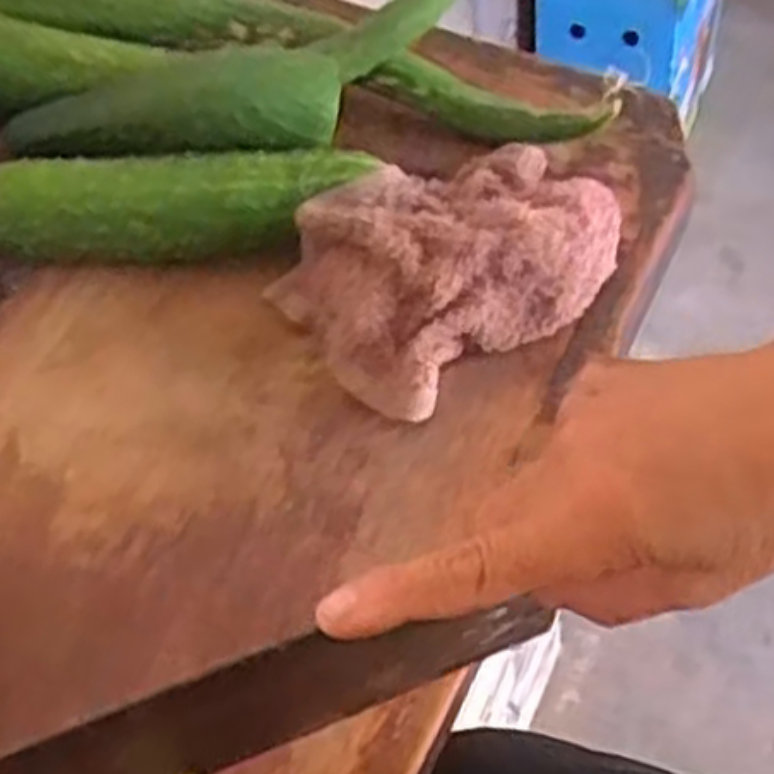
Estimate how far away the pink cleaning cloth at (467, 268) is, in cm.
54.6
